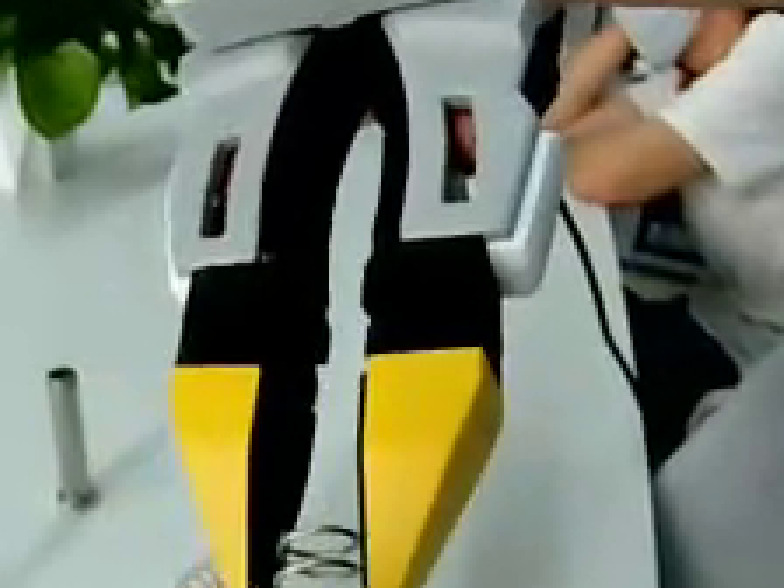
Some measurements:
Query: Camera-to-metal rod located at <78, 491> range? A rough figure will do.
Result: 28 cm.
